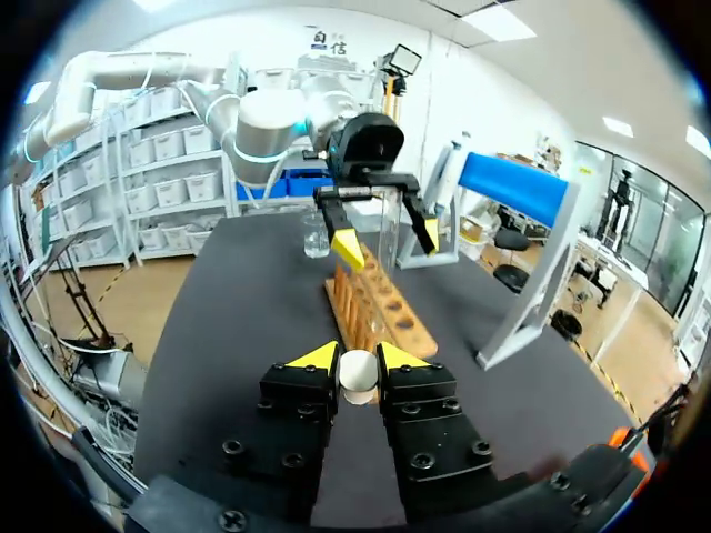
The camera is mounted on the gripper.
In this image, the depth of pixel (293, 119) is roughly 12.1 in.
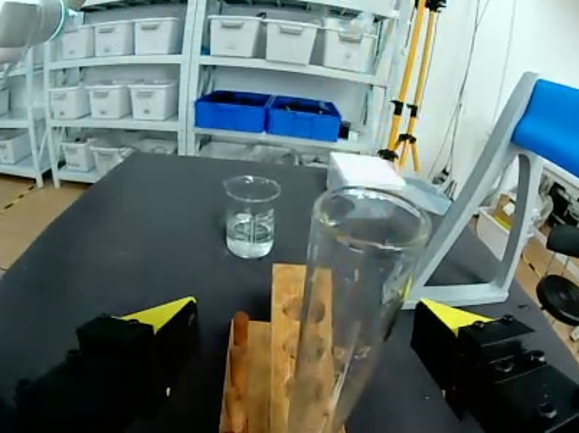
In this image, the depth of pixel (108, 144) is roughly 72.3 in.
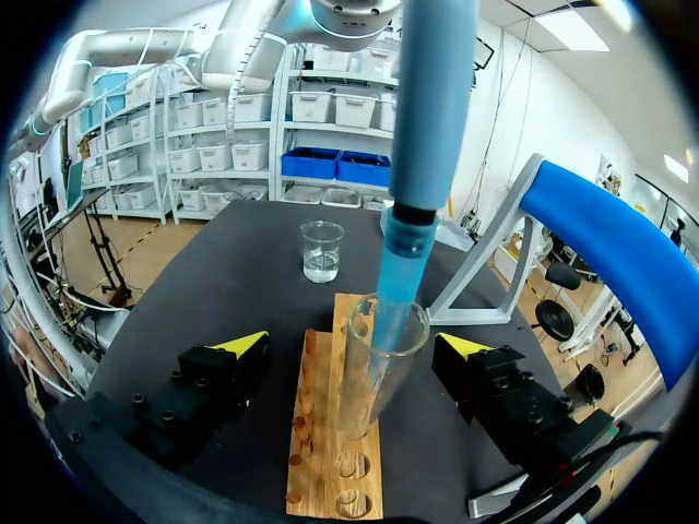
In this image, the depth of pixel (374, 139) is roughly 78.6 in.
